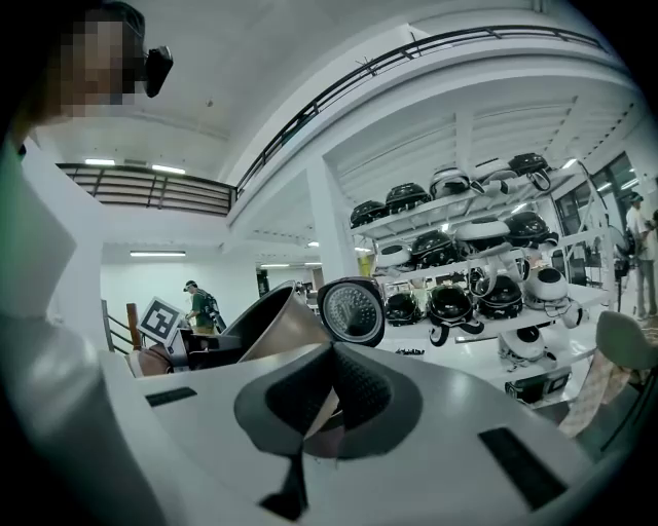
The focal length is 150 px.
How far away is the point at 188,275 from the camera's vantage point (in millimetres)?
2990

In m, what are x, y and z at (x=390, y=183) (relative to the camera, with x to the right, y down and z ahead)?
(0.975, -1.441, 2.347)

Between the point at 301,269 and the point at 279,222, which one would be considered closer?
the point at 279,222

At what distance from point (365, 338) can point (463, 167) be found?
266.4 centimetres

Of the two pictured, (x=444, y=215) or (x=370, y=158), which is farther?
(x=370, y=158)

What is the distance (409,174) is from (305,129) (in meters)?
1.714

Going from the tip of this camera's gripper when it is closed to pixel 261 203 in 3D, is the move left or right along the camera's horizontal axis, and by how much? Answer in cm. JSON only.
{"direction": "left", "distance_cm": 97.6}

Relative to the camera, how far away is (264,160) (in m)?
2.319

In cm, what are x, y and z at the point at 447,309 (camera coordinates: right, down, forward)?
(80.1, 28.6, 91.9)

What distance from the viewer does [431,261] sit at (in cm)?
90.8

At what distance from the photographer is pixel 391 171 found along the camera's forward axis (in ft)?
6.626

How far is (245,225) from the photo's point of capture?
242.4cm

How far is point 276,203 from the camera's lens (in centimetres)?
204.3

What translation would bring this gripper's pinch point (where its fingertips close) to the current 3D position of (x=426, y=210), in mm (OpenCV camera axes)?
(633, -445, 806)

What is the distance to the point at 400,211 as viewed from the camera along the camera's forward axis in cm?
99.3

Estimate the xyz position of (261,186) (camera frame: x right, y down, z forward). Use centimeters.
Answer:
(-99.3, -115.7, 193.1)

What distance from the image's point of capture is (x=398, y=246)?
1.196 meters

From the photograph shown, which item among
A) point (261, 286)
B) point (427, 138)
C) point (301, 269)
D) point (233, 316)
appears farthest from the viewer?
point (301, 269)

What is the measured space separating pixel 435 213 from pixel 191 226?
370.8 cm

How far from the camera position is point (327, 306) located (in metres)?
0.617

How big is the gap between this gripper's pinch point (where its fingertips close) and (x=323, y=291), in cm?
50.2

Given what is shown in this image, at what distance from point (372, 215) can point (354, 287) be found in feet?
2.681

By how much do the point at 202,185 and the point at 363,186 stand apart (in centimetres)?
324.1

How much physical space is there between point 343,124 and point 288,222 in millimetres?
2427

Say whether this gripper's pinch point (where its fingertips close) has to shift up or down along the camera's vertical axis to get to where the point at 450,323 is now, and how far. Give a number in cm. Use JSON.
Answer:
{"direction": "down", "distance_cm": 31.2}

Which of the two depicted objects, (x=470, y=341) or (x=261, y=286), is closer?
(x=470, y=341)

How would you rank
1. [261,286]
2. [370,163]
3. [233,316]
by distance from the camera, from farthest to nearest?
[261,286] → [233,316] → [370,163]
